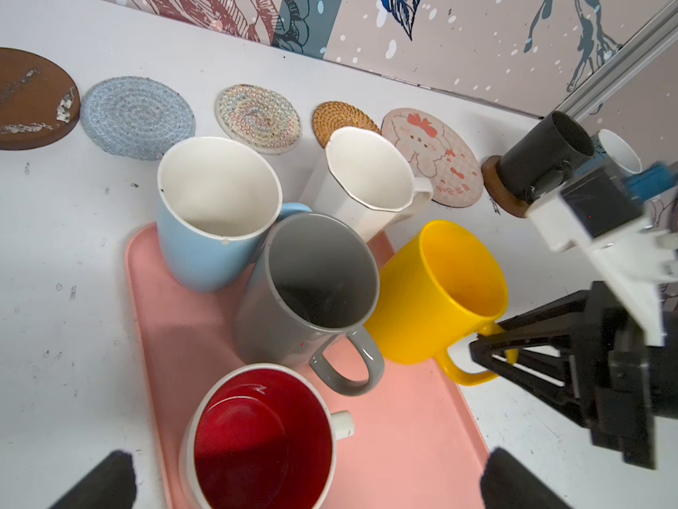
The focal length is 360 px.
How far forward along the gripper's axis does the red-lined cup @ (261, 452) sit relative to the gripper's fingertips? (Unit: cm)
11.8 cm
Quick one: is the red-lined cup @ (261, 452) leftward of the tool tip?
Yes
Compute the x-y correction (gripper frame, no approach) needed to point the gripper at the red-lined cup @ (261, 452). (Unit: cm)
Left 3.0 cm / down 15.1 cm
